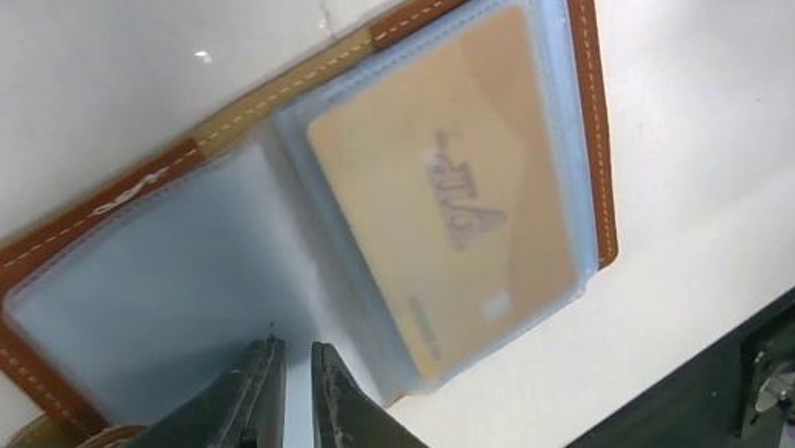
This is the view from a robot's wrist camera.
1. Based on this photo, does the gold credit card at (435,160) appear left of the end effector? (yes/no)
No
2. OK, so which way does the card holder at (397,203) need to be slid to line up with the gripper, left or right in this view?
left
